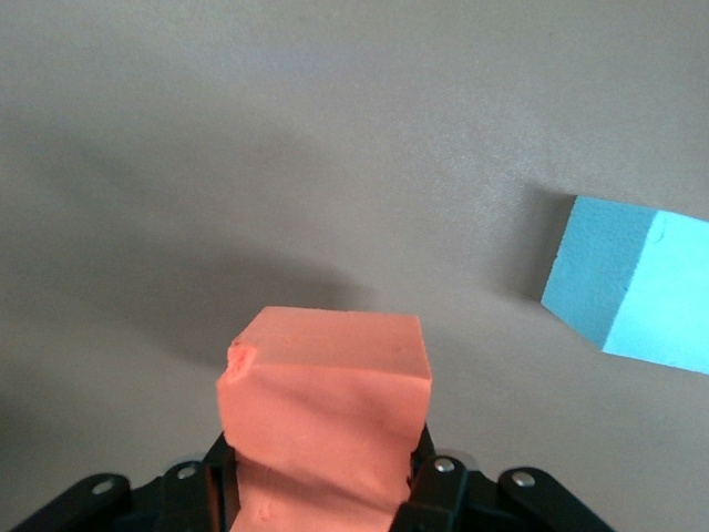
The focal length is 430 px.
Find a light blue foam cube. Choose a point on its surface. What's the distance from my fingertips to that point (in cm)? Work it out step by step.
Where the fingertips would meet: pixel (328, 423), depth ≈ 16.4 cm
Light blue foam cube: pixel (628, 279), depth ≈ 16.5 cm
Forward = object depth - fingertip depth = 16.5 - 16.4 = 0.1 cm
Right of the fingertips ≈ 11.6 cm
Down from the fingertips ≈ -5.5 cm
Total distance = √(forward² + right² + down²) = √(0.1² + 11.6² + (-5.5)²) = 12.8 cm
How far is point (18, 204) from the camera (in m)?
0.208
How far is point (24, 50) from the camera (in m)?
0.190
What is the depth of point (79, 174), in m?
0.205
